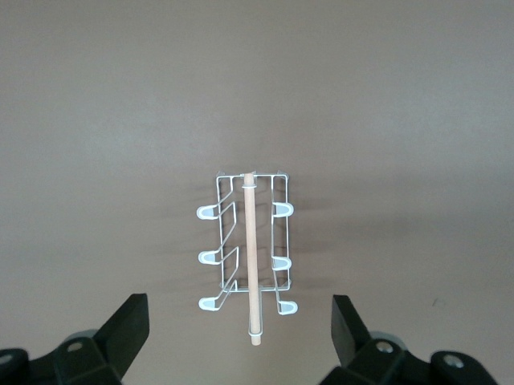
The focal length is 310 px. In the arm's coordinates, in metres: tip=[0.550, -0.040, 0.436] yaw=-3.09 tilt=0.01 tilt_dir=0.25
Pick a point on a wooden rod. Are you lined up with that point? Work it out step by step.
Wooden rod: pixel (249, 176)
Where the gripper would land: (253, 224)
Gap right in the picture ≈ -0.004 m
Gap up in the picture ≈ 0.065 m
Picture right, in the arm's axes = (cos(yaw), sin(yaw)) = (cos(-3.09), sin(-3.09)) = (-0.999, -0.052)
Picture up, in the arm's axes = (-sin(yaw), cos(yaw)) = (0.052, -0.999)
Move = gap right * picture right + gap up * picture up = -0.004 * (-0.999, -0.052) + 0.065 * (0.052, -0.999) = (0.007, -0.065) m
Goal = tip + move = (0.550, -0.040) + (0.007, -0.065) = (0.557, -0.105) m
Distance to move = sqrt(0.007^2 + (-0.065)^2) = 0.065 m
Lined up (within 0.02 m)? 0.065 >= 0.02, so no
